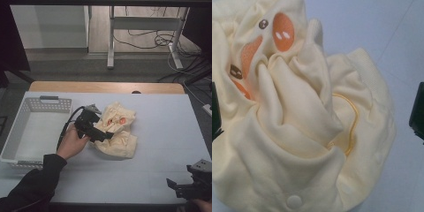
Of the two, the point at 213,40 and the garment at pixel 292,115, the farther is the point at 213,40.
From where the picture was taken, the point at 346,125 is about 164 mm away.
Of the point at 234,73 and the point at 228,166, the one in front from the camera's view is the point at 228,166.
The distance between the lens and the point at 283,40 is 166 mm.
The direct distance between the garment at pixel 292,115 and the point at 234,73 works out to 80 mm.
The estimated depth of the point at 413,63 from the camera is 274 mm.
